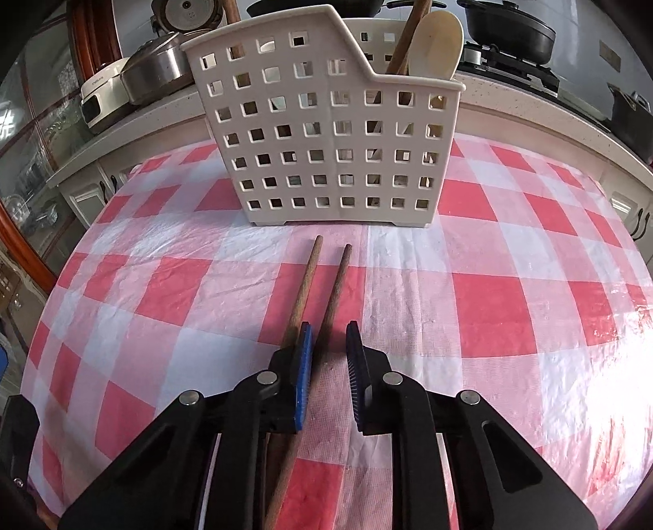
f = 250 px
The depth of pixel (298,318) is 14 cm.
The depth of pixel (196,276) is 17 cm.
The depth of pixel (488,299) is 14 cm.
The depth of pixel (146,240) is 21 cm.
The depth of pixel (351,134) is 13 cm.
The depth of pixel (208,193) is 24 cm.
